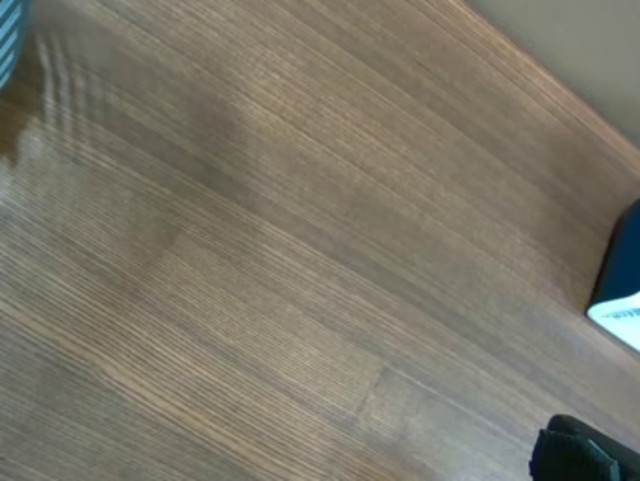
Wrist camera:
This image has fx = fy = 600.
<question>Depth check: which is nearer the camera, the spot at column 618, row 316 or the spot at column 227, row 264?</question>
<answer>spot at column 227, row 264</answer>
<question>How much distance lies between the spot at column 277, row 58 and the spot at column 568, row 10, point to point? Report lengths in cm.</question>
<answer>22.4</answer>
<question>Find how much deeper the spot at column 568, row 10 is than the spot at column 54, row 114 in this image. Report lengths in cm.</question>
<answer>12.9</answer>
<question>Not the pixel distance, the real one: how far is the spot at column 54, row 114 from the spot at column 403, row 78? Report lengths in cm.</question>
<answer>24.9</answer>
